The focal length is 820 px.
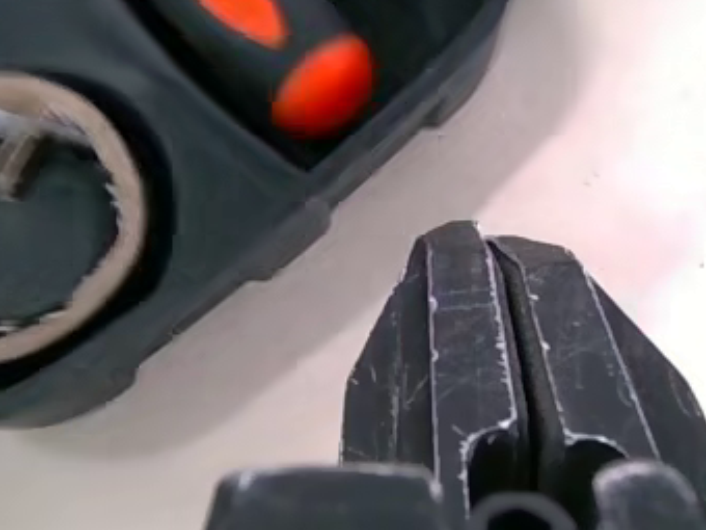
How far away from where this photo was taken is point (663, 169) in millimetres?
156

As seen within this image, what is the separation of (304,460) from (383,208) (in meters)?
0.049

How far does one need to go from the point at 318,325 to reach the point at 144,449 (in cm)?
3.8

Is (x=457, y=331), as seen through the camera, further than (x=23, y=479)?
No

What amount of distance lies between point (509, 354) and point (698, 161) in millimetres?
104

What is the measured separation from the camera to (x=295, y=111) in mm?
151

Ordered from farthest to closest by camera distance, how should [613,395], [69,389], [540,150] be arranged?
[540,150] > [69,389] > [613,395]

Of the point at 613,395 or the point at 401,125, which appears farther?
the point at 401,125

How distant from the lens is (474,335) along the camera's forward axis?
0.236 ft

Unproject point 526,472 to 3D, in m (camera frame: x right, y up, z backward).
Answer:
(0.014, -0.016, -0.065)

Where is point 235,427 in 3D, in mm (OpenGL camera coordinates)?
(-21, -29, -153)

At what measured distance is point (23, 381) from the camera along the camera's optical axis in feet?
0.450

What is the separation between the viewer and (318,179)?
0.142m

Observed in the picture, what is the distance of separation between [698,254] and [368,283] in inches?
2.47

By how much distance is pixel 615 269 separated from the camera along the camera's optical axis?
152 mm

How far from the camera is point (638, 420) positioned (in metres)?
0.063

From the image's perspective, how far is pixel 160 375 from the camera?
6.24 inches

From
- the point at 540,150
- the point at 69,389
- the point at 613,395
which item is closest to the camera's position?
the point at 613,395

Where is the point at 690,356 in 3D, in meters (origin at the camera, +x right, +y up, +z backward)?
(0.062, -0.017, -0.146)

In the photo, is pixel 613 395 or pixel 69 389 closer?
pixel 613 395

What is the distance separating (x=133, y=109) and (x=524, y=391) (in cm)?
10.9

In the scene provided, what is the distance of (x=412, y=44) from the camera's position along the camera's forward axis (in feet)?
0.521
